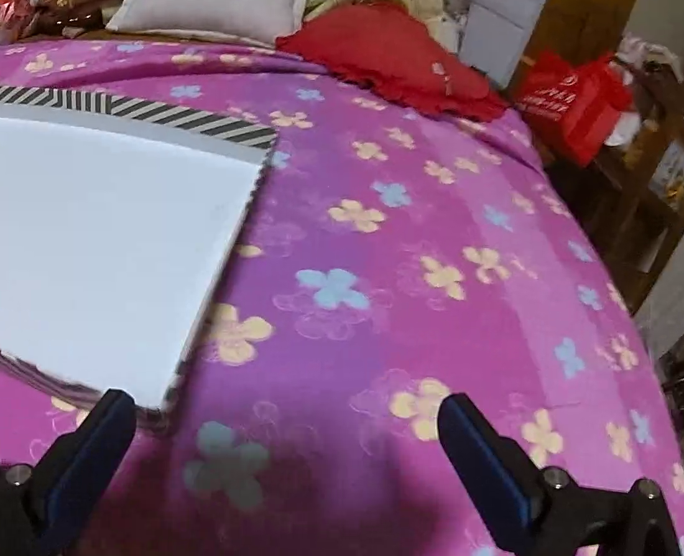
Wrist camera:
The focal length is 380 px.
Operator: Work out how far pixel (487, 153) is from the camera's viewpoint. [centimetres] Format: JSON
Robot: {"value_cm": 50.3}
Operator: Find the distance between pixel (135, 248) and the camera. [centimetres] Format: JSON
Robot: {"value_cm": 19.9}
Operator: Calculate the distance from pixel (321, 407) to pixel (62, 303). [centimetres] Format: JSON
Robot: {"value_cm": 14.6}
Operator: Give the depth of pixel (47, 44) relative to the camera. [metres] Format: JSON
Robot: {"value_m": 0.390}
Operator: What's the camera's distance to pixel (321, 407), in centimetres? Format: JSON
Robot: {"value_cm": 17.7}
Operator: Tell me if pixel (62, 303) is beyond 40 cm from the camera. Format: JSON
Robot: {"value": false}
